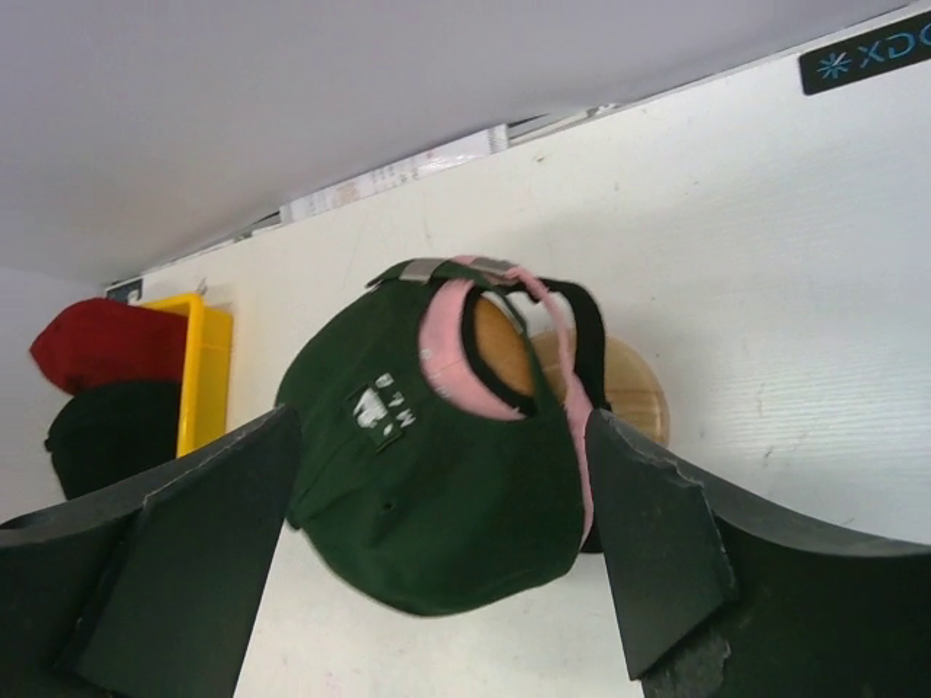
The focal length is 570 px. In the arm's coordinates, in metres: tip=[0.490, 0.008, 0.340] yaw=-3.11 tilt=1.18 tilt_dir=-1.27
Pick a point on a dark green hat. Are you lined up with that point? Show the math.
Dark green hat: pixel (441, 508)
Where the gripper would land if lowered straight down: (693, 459)
Offset right in the image ~ -0.061 m
Offset up in the image ~ -0.028 m
Image right, in the arm's axes = (cos(yaw), sin(yaw)) = (cos(-3.11), sin(-3.11)) = (-1.000, -0.032)
Image up, in the arm's axes = (-sin(yaw), cos(yaw)) = (0.032, -1.000)
Move = offset right * image right + offset up * image up = -0.061 * (-1.000, -0.032) + (-0.028) * (0.032, -1.000) = (0.060, 0.030) m
New position = tip + move = (0.490, 0.008) + (0.060, 0.030) = (0.550, 0.038) m
Distance to move = sqrt(0.060**2 + 0.030**2) = 0.067 m
Lined up (within 0.02 m)? 0.067 >= 0.02, so no
